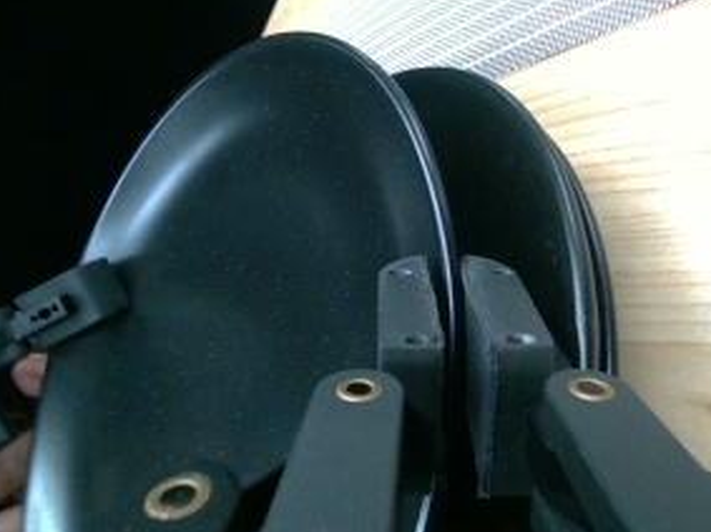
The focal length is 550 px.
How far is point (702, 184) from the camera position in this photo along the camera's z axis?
0.116 metres

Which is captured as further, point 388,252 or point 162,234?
point 162,234

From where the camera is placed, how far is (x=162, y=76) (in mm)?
1126

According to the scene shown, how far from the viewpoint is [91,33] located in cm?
105.1

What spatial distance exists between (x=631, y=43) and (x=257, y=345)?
149 millimetres

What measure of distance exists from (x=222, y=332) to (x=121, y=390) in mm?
59

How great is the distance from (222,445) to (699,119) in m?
0.172

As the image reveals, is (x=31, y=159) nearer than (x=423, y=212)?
No

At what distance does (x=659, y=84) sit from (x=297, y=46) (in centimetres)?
11.2

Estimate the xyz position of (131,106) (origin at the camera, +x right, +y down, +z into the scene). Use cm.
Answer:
(-43.9, -31.5, 111.7)

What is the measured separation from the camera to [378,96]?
146 mm

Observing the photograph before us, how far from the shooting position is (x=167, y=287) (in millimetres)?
231

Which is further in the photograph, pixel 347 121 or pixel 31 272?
pixel 31 272

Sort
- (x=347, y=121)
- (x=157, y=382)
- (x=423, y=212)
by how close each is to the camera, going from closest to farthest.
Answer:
1. (x=423, y=212)
2. (x=347, y=121)
3. (x=157, y=382)

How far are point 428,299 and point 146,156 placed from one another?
0.622 ft

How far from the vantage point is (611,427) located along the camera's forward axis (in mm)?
59

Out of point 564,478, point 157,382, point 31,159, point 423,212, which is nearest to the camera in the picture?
point 564,478

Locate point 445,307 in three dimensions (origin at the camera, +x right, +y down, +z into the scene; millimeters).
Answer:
(16, 7, 93)

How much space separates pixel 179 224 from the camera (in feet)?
0.762

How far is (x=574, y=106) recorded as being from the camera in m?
0.158

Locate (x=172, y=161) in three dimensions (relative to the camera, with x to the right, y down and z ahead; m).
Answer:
(-0.077, -0.044, 0.237)

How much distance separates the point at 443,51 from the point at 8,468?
0.259 meters

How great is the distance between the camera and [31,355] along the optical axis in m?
0.250
